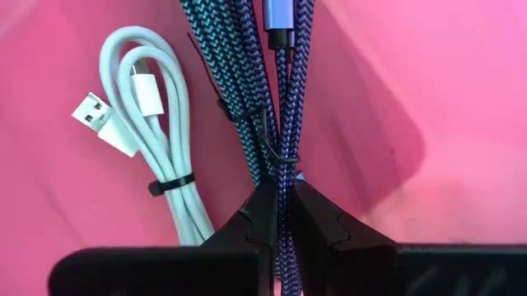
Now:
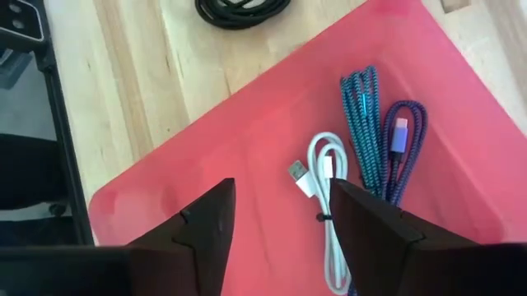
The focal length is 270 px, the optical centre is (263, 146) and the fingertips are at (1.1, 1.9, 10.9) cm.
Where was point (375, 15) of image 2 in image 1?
out of view
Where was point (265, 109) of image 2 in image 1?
out of view
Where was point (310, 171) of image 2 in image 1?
[115, 110]
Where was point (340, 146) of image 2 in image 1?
[163, 51]
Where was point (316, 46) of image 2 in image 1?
out of view
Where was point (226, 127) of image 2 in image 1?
out of view
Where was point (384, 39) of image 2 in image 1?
out of view
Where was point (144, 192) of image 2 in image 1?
out of view
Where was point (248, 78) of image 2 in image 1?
out of view
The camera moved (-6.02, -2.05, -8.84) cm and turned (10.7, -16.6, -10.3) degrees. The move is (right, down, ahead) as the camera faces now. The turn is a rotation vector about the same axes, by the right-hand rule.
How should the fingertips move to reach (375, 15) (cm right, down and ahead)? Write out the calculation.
Same point in image 1: out of view, so can't triangulate
Estimated depth ≈ 16.2 cm
Right of the camera ≈ 6.8 cm
Down from the camera ≈ -8.0 cm
From the fingertips = (right, down, depth) − fingertips = (6.8, -8.0, 16.2) − (1.1, 1.9, 10.9) = (5.7, -9.9, 5.3) cm
If I closed now, would that point be between the fingertips? no
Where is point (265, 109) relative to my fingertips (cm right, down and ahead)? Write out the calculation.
Same point in image 1: out of view, so can't triangulate
Estimated depth ≈ 22.4 cm
Right of the camera = (x − centre x) × depth / focal length = (265 − 263) × 22.4 / 270 = 0.2 cm
Down from the camera = (y − centre y) × depth / focal length = (109 − 146) × 22.4 / 270 = -3.1 cm
From the fingertips = (right, down, depth) − fingertips = (0.2, -3.1, 22.4) − (1.1, 1.9, 10.9) = (-0.9, -5.0, 11.5) cm
If I closed now, would that point be between the fingertips? no
